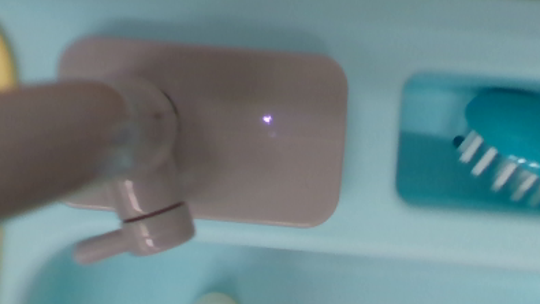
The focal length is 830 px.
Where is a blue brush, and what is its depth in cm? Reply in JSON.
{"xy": [522, 137], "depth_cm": 26.0}
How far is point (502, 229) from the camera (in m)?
0.249
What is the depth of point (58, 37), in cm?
25.1
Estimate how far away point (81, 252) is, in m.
0.208
